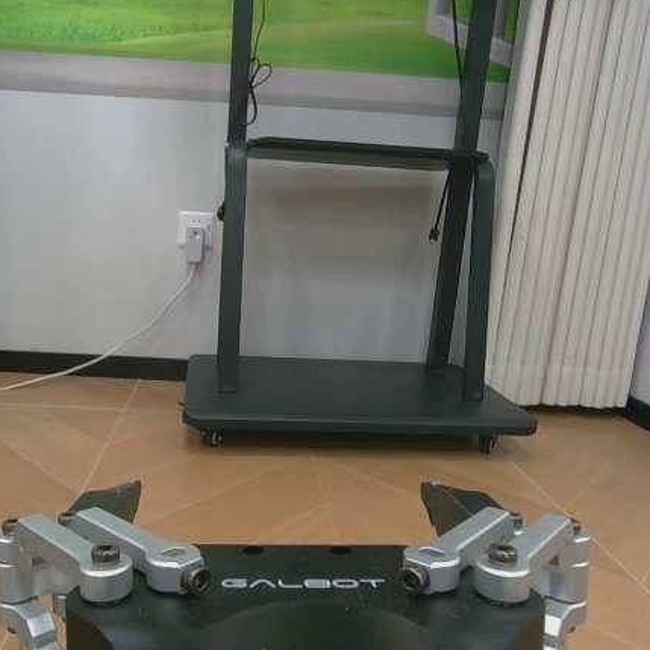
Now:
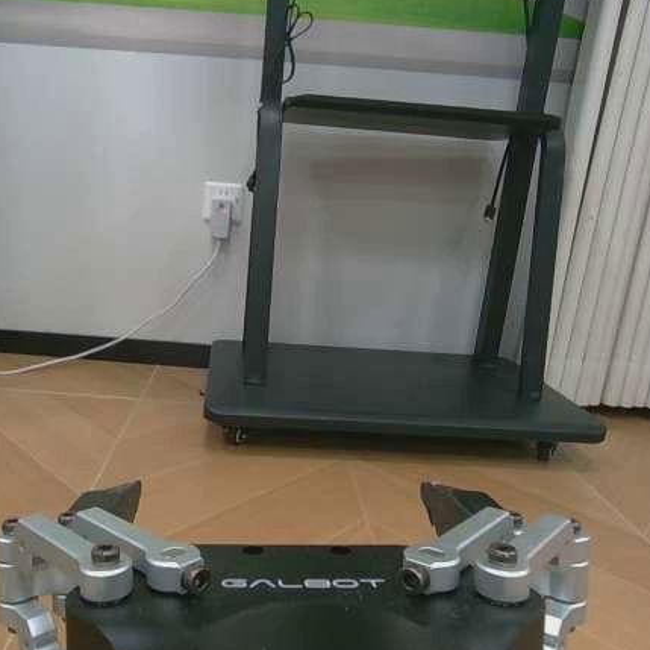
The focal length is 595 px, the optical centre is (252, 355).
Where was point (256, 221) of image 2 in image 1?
[226, 248]
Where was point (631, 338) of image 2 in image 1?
[563, 344]
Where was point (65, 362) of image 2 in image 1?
[54, 379]
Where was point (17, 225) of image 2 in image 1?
[7, 253]
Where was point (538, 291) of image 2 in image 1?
[476, 304]
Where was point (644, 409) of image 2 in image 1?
[578, 407]
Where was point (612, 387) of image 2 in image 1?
[549, 388]
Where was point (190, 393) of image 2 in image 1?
[168, 403]
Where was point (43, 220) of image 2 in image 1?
[30, 249]
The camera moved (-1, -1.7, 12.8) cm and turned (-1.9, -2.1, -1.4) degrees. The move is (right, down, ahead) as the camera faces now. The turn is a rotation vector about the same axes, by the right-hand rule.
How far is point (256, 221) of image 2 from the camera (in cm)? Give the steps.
Match in image 1: (226, 248)
Lens distortion: small
Without the rotation = (226, 248) rotated by (1.9, 2.1, 1.4) degrees = (251, 227)
Parallax in y = 227 − 221 = 6 px, too small to triangulate
Depth ≈ 105.7 cm
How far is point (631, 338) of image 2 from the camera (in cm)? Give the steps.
Match in image 1: (563, 344)
Lens distortion: small
Without the rotation = (563, 344) rotated by (1.9, 2.1, 1.4) degrees = (592, 332)
Parallax in x = 592 − 631 = -39 px
Pixels from centre = 592 − 252 = 340 px
Depth = (focal length × move right − pixels from centre × move ahead) / parallax = (595 × (-1) − 340 × 12.8) / (-39) = (-595 − 4352) / (-39) = -4947 / (-39) = 126.8 cm
